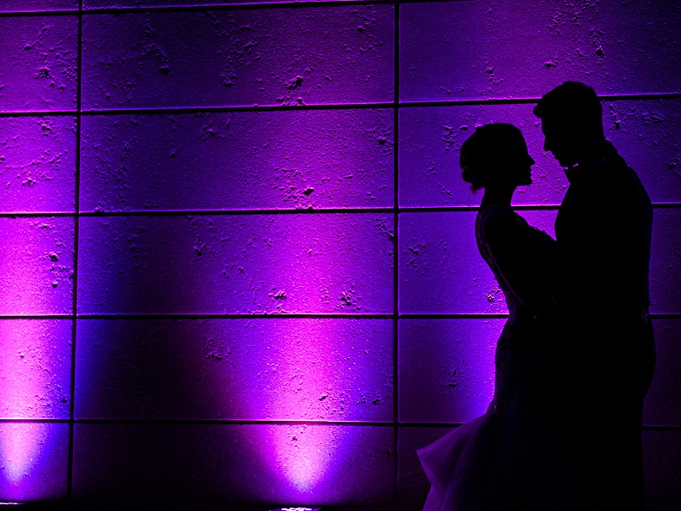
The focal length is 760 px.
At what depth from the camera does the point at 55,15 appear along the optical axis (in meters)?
4.05

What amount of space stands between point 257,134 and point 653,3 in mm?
2049

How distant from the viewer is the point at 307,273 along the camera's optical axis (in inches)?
149

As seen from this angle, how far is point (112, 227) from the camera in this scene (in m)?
3.95

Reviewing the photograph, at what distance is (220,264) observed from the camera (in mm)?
3875

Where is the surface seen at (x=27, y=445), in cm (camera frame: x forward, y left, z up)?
(395, 160, -97)

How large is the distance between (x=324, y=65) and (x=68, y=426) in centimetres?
225

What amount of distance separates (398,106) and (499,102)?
0.50 m

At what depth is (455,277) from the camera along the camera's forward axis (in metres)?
3.67

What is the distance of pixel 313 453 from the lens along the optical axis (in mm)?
3750

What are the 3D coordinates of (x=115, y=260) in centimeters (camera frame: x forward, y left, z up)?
(394, 115, -3)

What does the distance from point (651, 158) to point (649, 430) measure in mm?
1286

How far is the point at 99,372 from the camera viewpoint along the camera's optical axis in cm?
393

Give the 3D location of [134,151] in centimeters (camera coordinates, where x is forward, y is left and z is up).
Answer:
(396, 106, 54)

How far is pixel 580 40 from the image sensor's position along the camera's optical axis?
364 centimetres

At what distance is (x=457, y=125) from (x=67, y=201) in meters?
2.04

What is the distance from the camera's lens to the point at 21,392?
397cm

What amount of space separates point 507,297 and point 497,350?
0.72ft
